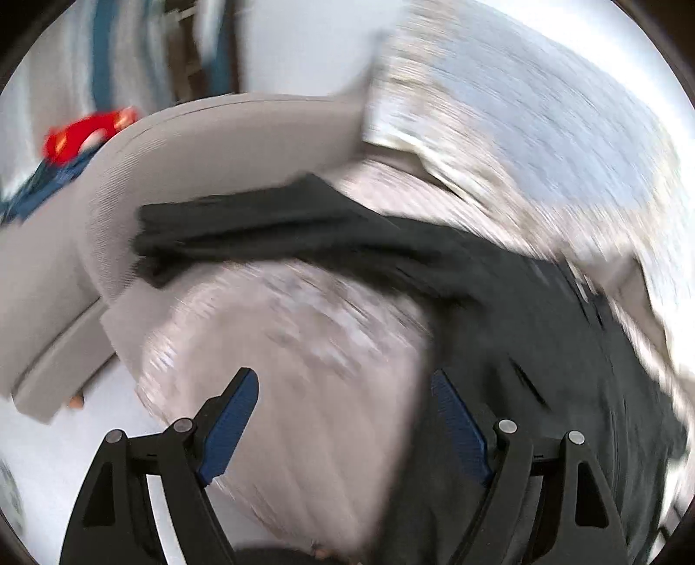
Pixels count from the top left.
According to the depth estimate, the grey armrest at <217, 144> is 260 millimeters from the camera.
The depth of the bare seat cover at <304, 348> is 192 millimeters.
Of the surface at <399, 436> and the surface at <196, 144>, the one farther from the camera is the surface at <196, 144>.
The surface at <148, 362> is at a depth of 161 millimeters.
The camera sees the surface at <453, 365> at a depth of 168 millimeters.
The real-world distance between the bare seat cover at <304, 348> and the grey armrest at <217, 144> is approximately 264 millimeters.
